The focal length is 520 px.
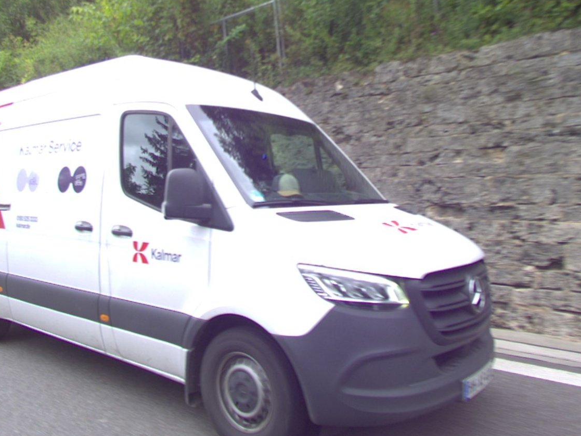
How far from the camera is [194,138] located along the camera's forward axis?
5715 millimetres

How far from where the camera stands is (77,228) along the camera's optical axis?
3.93 meters

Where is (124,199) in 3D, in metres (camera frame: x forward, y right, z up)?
(3.93, -1.30, 0.14)

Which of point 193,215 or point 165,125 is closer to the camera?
point 193,215

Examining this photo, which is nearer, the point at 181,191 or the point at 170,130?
the point at 181,191

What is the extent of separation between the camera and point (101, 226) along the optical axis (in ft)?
12.5

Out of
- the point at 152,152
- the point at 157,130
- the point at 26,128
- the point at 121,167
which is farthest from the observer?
the point at 152,152

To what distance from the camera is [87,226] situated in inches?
154

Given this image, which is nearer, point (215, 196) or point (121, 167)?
point (121, 167)

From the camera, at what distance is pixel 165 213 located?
13.0ft

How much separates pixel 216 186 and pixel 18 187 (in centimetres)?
192

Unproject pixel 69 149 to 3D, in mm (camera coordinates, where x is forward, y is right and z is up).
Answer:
(4253, -1878, 567)

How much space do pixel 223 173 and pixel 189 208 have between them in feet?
4.49

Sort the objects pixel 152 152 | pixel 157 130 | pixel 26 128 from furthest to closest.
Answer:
pixel 152 152, pixel 157 130, pixel 26 128

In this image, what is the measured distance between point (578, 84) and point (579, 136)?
1.86 ft

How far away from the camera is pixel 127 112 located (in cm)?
502

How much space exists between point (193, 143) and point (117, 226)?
202cm

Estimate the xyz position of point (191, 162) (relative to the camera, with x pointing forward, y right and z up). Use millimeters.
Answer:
(5694, -1117, 606)

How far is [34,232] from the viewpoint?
4.29 m

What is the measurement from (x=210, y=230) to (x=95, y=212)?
895 mm

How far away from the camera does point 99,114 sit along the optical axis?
478 cm

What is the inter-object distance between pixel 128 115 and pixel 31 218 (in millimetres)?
1370

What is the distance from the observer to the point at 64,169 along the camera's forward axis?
13.5 ft
